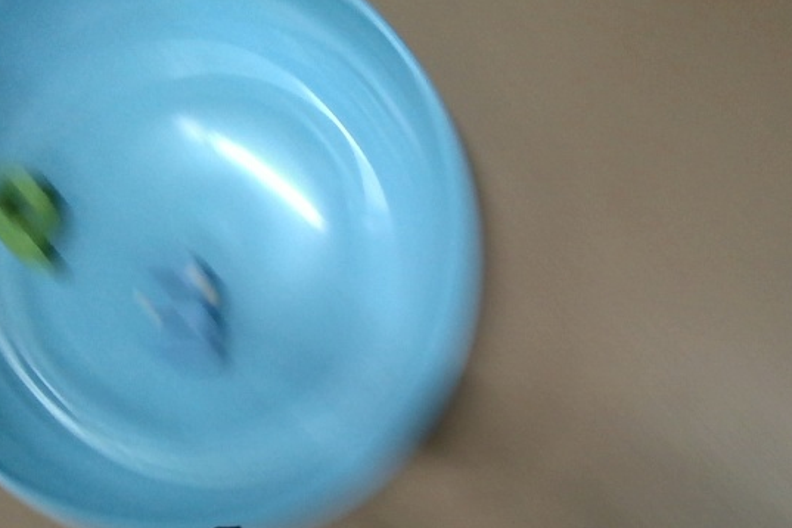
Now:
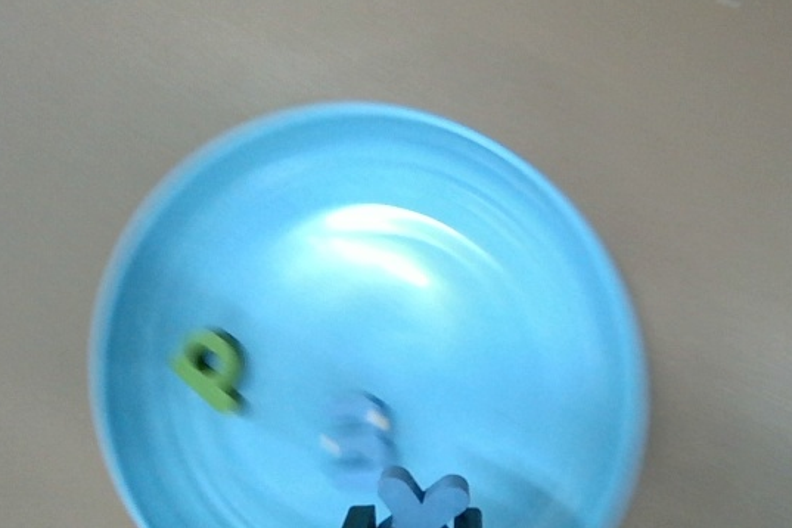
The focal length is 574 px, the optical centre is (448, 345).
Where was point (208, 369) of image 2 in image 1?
[16, 214]
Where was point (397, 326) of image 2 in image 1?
[236, 193]
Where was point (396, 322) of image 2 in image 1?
[235, 188]
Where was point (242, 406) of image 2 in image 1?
[56, 265]
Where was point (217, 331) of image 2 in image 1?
[33, 172]
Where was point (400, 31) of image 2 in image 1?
out of view
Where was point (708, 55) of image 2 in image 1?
out of view
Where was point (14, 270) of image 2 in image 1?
out of view
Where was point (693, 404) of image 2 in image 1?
[533, 305]
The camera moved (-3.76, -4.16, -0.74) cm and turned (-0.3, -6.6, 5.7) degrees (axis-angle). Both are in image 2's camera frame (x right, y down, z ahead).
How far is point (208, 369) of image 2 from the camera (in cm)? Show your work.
Same point in image 1: (16, 214)
Lens distortion: small
With the camera's turn undone = (16, 214) rotated by (0.3, 6.6, -5.7) degrees = (101, 258)
Shift in y = 258 - 369 = -111 px
Pixels from centre = 258 - 345 = -87 px
Depth = (focal length * move down - pixels from centre * move ahead) / shift = (574 * (-4.16) - (-87) * (-0.74)) / (-111) = (-2387.84 - 64.38) / (-111) = -2452.22 / (-111) = 22.1 cm
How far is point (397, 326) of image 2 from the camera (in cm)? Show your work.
Same point in image 1: (236, 193)
Lens distortion: small
With the camera's turn undone = (236, 193) rotated by (0.3, 6.6, -5.7) degrees = (295, 213)
Shift in y = 213 - 326 = -113 px
Pixels from centre = 213 - 345 = -132 px
Depth = (focal length * move down - pixels from centre * move ahead) / shift = (574 * (-4.16) - (-132) * (-0.74)) / (-113) = (-2387.84 - 97.68) / (-113) = -2485.52 / (-113) = 22.0 cm
